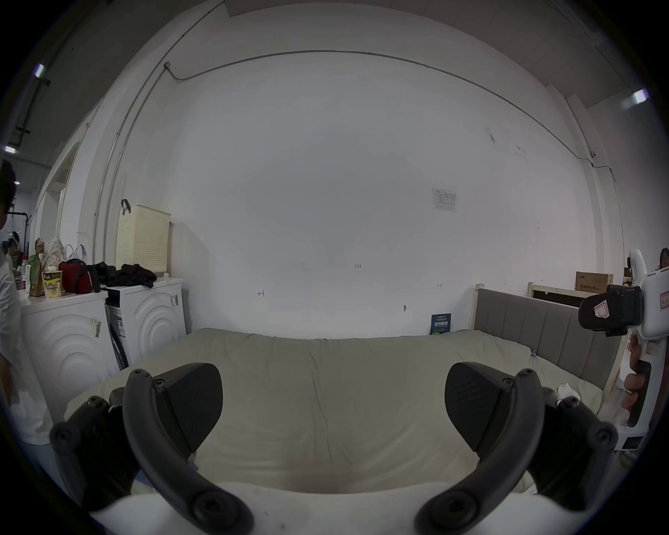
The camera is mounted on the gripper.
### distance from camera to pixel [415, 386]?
It's 66 cm away.

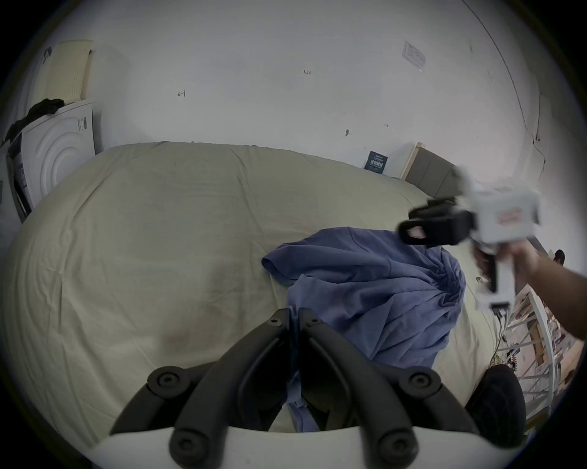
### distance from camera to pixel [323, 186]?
It's 53 cm away.

